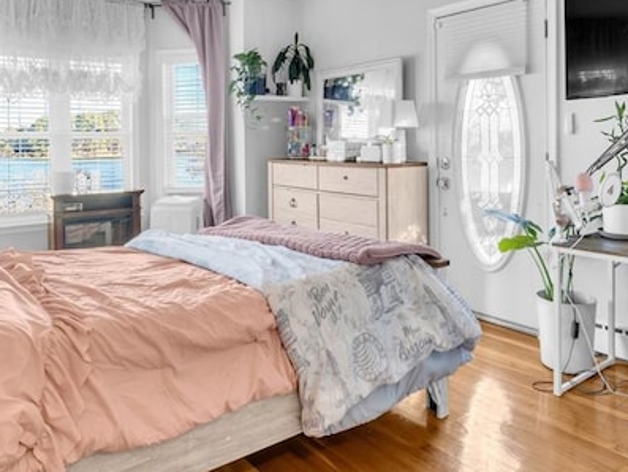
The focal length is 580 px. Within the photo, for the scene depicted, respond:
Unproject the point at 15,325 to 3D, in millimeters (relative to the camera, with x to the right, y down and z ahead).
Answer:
(-806, 240, 1557)

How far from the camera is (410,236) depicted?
418 centimetres

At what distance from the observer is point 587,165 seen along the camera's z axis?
337cm

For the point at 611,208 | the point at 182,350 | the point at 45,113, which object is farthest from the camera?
the point at 45,113

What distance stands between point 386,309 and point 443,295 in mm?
287

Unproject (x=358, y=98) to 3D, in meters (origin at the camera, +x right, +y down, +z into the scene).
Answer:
(0.36, -1.13, 4.77)

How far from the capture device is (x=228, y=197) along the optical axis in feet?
18.1

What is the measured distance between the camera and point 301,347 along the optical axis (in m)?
2.08

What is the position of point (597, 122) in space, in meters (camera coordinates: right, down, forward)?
(1.58, -0.63, 3.28)

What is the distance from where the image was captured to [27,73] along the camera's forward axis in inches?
193

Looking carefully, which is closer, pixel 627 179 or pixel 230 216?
pixel 627 179

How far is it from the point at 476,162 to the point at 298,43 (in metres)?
2.27

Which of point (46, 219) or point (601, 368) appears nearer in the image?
point (601, 368)

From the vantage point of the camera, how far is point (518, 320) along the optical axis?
12.6ft

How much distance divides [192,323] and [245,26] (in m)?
3.99

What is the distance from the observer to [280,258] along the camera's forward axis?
248 cm

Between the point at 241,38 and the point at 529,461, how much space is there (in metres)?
4.25

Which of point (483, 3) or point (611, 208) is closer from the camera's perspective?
point (611, 208)

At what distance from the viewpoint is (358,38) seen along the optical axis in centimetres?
479

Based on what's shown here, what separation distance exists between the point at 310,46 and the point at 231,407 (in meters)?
4.14

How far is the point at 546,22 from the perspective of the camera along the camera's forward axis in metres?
3.47

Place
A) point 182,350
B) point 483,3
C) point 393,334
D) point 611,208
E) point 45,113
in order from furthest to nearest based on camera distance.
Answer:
point 45,113 → point 483,3 → point 611,208 → point 393,334 → point 182,350

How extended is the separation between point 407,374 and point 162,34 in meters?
4.48
